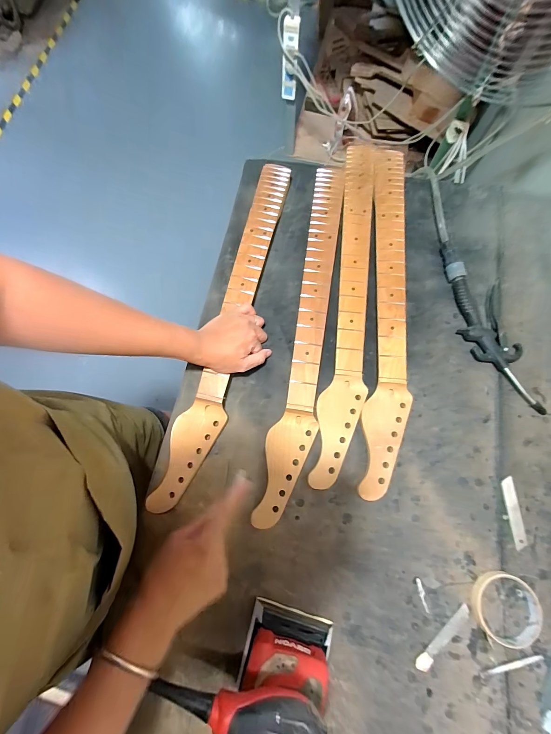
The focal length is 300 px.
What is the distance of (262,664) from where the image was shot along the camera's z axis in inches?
13.88

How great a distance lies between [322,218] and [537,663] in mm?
728

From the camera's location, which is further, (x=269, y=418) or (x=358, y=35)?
(x=358, y=35)

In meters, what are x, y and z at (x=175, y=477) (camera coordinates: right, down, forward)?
(-0.152, 0.168, 0.455)

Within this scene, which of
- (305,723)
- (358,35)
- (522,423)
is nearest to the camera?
(305,723)

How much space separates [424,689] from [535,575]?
0.215 metres

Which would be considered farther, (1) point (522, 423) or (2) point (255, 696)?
(1) point (522, 423)

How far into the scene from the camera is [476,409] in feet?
1.588

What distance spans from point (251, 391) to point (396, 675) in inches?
16.83

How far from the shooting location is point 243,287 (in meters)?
0.524

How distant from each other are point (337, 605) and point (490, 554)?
0.759 feet

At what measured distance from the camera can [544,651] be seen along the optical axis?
394 millimetres

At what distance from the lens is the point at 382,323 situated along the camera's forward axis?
0.506m

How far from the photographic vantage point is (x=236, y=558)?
0.443 metres

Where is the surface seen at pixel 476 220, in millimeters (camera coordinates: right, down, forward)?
(388, -283, 580)

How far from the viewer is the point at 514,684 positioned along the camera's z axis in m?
0.389

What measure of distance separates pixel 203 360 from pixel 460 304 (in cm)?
44.6

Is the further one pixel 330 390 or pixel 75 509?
pixel 330 390

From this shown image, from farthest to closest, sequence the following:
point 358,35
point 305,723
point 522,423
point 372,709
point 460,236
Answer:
point 358,35 > point 460,236 > point 522,423 > point 372,709 > point 305,723

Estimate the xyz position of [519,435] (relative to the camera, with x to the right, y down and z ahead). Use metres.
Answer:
(0.384, 0.107, 0.473)

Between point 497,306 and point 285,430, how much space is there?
17.00 inches

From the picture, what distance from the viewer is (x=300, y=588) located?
426mm

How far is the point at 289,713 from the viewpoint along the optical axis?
11.41 inches
